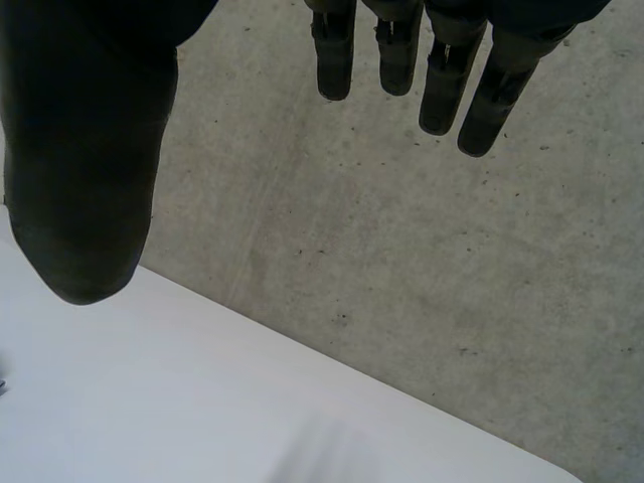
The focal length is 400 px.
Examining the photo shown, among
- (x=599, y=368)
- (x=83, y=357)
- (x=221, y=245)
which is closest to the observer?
(x=83, y=357)

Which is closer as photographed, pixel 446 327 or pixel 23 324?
pixel 23 324

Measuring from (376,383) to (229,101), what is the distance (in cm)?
55.9

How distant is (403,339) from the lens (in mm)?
665

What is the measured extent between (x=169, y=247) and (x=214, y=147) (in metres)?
0.21

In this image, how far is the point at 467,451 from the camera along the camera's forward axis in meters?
0.55

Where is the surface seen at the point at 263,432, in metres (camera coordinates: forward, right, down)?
(0.444, -0.062, 0.218)

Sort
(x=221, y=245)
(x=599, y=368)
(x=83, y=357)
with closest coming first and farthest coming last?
(x=83, y=357) → (x=599, y=368) → (x=221, y=245)

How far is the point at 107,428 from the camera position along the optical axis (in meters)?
0.37

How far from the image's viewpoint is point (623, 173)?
56.5cm

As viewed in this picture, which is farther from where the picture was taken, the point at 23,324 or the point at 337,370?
the point at 337,370

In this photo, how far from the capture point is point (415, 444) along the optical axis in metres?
0.52

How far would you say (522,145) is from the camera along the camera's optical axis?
1.961 ft

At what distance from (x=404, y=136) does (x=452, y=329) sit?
1.062ft

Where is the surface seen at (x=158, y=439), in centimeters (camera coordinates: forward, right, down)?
(38.3, -15.6, 19.6)

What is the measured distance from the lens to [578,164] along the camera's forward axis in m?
0.58

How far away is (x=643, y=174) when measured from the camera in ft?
1.83

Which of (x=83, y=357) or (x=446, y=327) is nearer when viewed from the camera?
(x=83, y=357)

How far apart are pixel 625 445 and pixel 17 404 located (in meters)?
0.79

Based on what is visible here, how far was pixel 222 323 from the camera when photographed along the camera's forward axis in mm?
673

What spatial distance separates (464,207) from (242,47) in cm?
47.7

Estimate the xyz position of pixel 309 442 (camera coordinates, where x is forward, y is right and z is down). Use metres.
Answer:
(0.455, -0.010, 0.236)

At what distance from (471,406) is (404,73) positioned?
0.64 metres
